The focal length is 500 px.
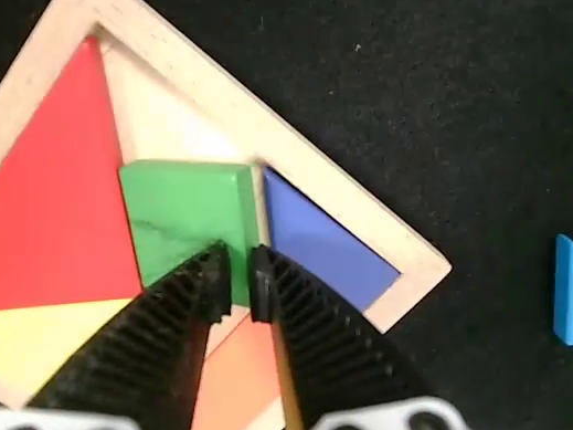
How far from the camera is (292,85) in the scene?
132mm

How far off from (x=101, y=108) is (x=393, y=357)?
89 millimetres

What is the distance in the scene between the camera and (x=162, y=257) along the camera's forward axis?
134 mm

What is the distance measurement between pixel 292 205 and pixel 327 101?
0.097ft

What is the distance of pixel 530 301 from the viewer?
0.531 ft

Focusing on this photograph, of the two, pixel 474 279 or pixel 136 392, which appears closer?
pixel 136 392

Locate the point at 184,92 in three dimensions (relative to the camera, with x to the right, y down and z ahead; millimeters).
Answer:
(-25, -30, 121)

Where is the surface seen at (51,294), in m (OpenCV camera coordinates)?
(-0.067, 0.023, 0.141)

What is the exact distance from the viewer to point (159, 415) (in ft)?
0.267

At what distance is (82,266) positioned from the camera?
138 millimetres

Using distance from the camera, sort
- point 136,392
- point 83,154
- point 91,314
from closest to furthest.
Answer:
point 136,392, point 83,154, point 91,314

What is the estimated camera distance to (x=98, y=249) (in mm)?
137

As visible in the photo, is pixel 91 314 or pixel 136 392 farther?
pixel 91 314

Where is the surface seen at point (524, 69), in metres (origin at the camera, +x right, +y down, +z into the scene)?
(0.063, -0.039, 0.135)

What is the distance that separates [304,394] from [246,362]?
75 millimetres

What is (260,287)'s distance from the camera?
0.119m

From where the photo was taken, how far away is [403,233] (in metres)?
0.141

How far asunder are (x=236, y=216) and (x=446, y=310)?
0.255 ft

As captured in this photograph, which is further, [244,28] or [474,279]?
[474,279]

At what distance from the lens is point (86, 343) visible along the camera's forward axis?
0.095 metres

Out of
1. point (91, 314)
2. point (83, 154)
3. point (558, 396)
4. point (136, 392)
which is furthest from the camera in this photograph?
point (558, 396)

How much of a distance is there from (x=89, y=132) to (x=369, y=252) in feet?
0.267

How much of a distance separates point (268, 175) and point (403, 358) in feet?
0.195
